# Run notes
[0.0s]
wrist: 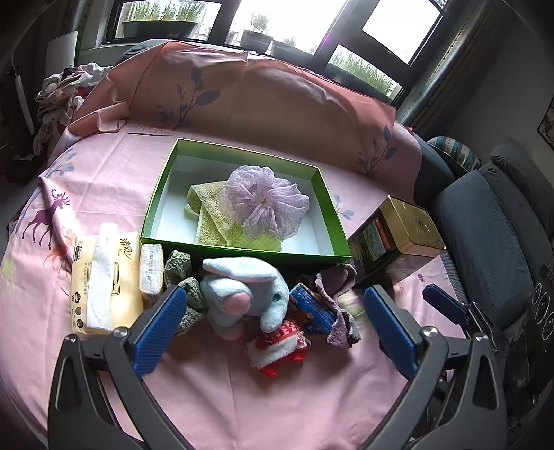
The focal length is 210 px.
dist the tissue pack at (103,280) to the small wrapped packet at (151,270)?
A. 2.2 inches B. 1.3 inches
A.
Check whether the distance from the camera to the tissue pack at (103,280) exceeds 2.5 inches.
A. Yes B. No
A.
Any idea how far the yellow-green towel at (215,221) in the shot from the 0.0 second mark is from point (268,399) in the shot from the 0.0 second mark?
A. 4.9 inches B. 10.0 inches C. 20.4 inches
B.
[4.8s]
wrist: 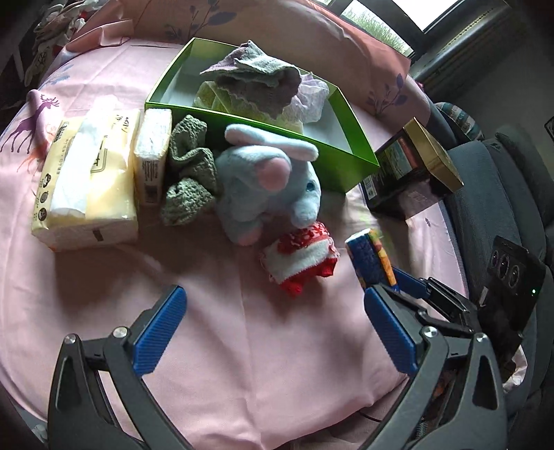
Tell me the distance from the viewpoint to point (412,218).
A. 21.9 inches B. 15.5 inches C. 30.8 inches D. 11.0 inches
B.
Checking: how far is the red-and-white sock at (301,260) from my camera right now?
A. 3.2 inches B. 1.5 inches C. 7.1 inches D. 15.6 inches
C.
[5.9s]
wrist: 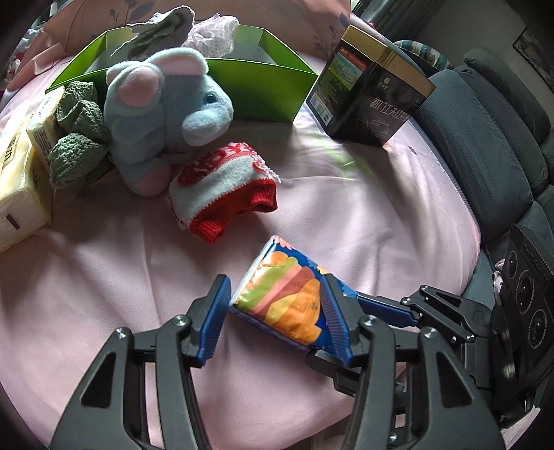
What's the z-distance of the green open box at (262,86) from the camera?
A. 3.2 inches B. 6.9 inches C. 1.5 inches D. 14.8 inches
B.
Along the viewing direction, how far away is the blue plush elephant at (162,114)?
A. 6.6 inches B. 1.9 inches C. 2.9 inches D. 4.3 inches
D.
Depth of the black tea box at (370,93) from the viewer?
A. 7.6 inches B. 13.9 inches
A.
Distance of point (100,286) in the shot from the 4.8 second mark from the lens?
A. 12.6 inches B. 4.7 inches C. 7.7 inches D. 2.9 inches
B.
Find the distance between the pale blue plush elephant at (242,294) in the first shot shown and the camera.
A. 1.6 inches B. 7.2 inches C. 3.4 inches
B.
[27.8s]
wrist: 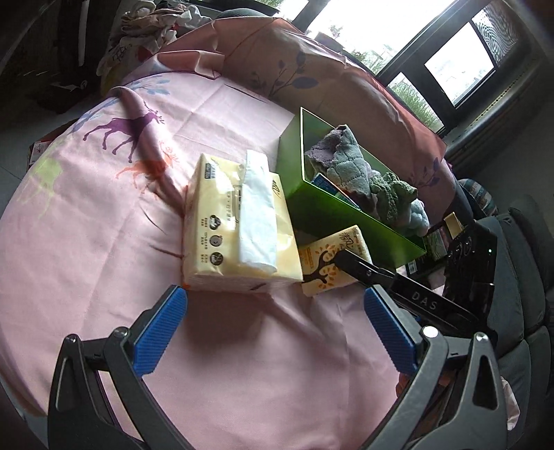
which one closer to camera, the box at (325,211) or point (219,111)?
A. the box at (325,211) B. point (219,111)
A.
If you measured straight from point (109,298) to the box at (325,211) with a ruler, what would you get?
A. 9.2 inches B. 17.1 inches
A.
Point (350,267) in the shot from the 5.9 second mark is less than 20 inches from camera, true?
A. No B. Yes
B.
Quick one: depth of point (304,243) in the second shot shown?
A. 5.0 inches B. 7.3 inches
B.
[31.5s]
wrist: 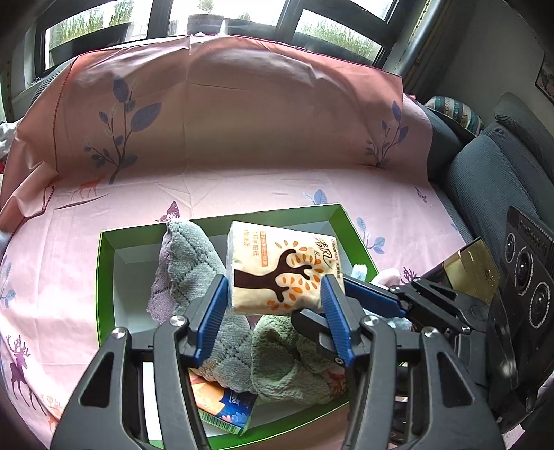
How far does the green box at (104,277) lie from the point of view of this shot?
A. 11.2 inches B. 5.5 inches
B.
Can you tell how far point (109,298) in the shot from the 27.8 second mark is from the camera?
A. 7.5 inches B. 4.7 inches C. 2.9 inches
B.
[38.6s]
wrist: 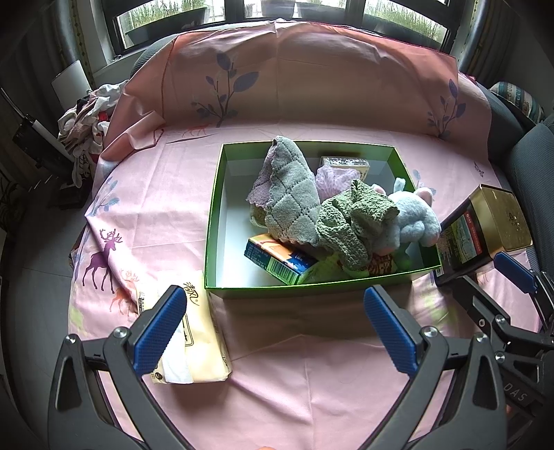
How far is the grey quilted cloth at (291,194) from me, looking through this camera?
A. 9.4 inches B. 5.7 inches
A.
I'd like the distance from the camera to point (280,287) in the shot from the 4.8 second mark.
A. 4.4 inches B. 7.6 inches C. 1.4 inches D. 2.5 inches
B.
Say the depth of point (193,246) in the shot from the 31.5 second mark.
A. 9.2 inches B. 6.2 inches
B.
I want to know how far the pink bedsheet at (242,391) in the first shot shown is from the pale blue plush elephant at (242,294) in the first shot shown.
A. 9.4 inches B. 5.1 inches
B.
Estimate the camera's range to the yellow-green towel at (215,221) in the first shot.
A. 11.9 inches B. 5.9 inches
A.
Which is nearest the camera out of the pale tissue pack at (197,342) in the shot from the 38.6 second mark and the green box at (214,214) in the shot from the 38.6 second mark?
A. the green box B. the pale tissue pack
B.
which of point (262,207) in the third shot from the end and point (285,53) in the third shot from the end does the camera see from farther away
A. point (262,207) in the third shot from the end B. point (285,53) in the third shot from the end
B.
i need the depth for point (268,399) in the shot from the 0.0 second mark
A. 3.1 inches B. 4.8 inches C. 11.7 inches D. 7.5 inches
D.
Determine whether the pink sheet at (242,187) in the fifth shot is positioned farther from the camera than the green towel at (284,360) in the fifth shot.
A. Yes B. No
A.
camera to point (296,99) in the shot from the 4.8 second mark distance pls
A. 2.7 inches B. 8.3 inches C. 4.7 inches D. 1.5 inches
B.
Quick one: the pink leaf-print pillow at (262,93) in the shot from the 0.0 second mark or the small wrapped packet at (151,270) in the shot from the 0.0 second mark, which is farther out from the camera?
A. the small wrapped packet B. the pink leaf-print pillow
B.
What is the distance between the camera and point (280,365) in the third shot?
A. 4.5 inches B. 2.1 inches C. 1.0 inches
A.
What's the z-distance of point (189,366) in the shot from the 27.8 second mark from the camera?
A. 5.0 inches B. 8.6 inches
A.
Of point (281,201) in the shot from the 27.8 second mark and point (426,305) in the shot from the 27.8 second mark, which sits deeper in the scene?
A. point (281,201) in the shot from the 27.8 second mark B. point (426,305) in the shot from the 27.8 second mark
A.
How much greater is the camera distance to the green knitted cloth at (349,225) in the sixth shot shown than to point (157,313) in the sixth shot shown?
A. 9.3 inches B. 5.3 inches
B.
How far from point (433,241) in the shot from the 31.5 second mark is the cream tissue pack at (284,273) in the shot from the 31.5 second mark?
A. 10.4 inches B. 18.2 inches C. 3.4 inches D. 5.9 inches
B.
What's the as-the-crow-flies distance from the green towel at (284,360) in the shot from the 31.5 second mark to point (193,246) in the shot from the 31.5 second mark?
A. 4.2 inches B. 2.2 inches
A.
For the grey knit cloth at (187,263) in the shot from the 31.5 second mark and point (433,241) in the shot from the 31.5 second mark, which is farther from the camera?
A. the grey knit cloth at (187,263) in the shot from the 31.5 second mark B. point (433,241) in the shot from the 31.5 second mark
B.
